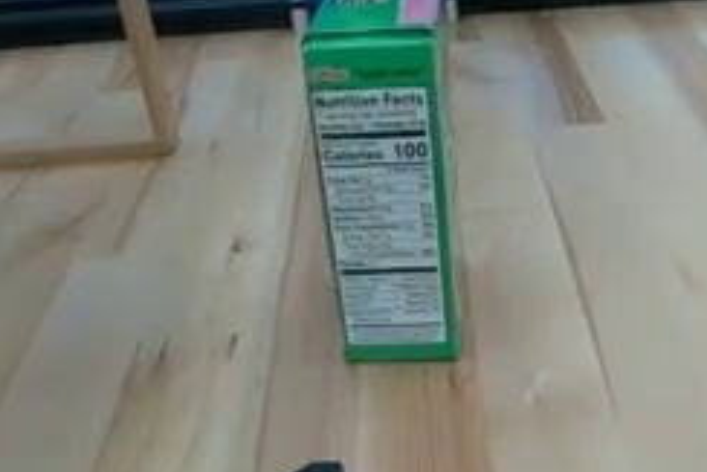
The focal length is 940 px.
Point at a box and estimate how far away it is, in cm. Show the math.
Location: (375, 44)
Edges: (320, 168), (447, 161)
Size in the image = sqrt((447 - 320)**2 + (168 - 161)**2) = 127 px
Real size ~ 4.1 cm
Depth = focal length * real size / size in the image = 940 * 4.1 / 127 = 30.3 cm
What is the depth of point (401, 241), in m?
0.318
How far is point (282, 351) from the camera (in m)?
0.361
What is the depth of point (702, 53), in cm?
60.6
